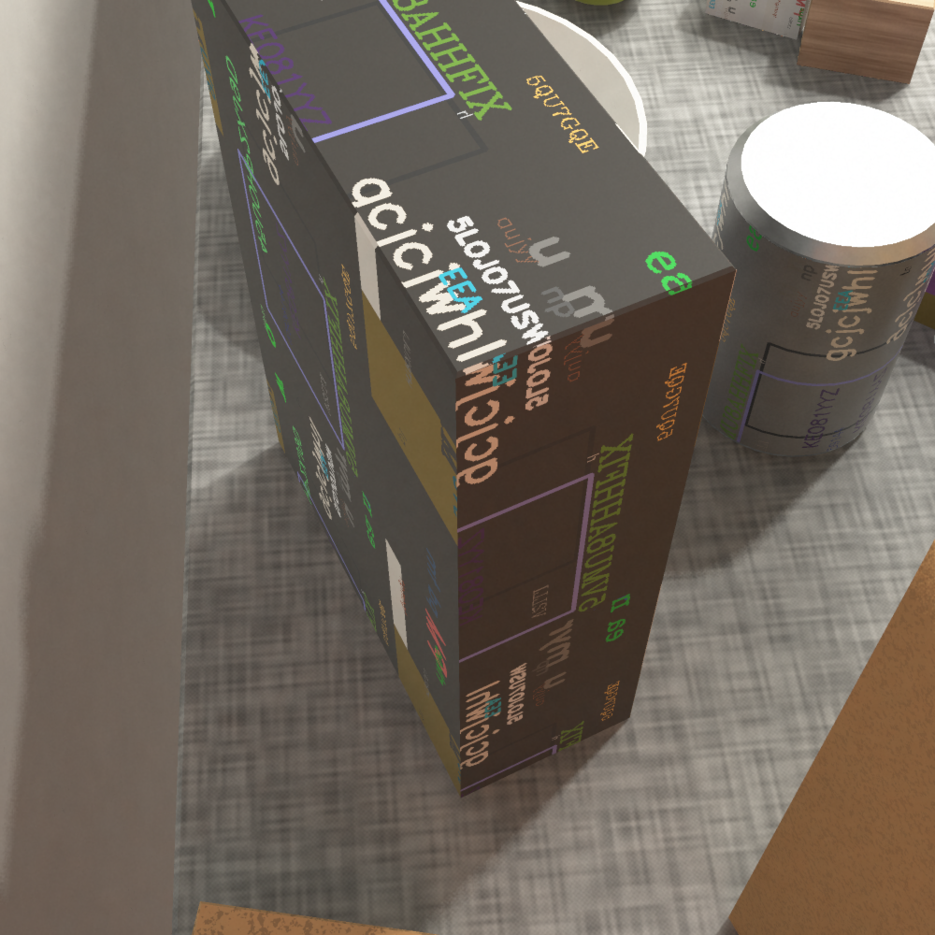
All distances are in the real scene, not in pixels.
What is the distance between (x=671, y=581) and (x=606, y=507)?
16.1cm

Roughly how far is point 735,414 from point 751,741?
0.120 metres

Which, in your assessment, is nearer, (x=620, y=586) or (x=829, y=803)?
(x=829, y=803)

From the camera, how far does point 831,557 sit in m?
0.475

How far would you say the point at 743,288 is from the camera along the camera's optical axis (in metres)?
0.442

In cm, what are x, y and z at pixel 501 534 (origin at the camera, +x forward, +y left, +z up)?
(30.3, -0.8, -1.5)

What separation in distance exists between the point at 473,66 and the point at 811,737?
9.85 inches

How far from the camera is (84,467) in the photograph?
0.813 meters

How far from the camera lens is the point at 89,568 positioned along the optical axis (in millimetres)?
805

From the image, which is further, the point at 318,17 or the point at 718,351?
the point at 718,351

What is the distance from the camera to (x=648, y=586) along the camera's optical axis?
0.364m

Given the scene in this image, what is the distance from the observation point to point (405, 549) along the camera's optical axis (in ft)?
1.165

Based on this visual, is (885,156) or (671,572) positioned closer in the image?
(885,156)

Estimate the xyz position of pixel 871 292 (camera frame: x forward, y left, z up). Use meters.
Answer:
(0.422, -0.127, 0.055)

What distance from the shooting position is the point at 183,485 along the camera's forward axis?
118.0 cm

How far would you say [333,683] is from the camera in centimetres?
44.8

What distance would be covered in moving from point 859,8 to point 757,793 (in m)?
0.358
